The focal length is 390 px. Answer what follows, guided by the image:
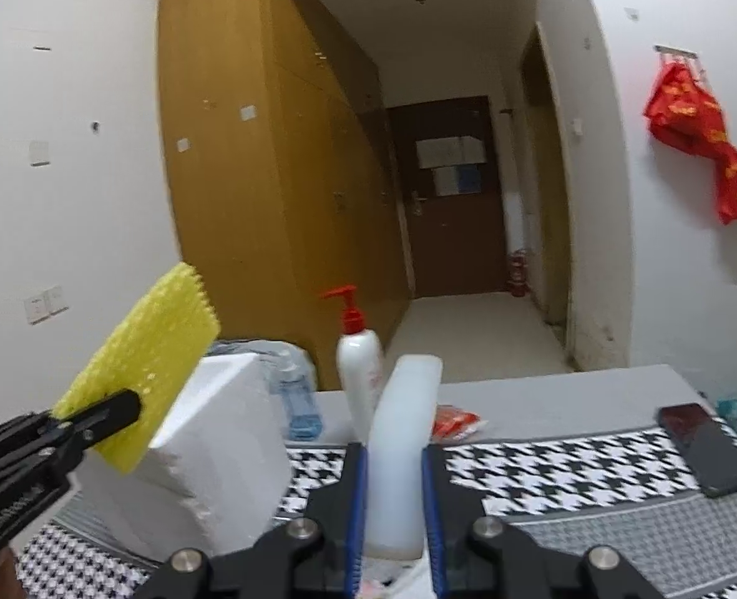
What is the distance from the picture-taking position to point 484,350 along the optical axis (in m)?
2.465

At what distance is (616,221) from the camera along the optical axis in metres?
1.207

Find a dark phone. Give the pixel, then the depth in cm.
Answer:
[704, 449], 27.2 cm

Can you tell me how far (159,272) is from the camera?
150.3 cm

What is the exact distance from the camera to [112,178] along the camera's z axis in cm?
124.2

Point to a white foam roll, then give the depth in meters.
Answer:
(402, 449), 0.119 meters

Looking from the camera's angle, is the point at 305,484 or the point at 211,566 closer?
the point at 211,566

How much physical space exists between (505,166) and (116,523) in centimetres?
389.8

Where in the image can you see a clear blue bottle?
(299,405)

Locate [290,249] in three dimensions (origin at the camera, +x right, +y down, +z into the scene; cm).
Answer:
(-31.2, -20.5, 151.0)

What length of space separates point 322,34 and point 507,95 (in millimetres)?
1946

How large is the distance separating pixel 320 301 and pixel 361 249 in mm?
811

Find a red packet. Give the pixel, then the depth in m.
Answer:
[454, 422], 0.427 m

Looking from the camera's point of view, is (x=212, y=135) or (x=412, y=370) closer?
(x=412, y=370)

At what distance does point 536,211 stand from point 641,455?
2745mm

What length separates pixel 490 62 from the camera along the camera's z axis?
126.15 inches

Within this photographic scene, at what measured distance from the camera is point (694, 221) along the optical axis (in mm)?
971

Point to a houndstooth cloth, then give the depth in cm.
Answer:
(611,480), 29.7 cm

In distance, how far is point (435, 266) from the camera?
3.914 metres

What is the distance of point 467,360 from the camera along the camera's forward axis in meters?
2.368

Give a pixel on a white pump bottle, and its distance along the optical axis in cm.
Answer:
(360, 377), 41.8 cm

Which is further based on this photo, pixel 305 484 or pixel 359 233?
pixel 359 233

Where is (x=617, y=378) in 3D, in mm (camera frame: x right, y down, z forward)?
(376, 108, 481)
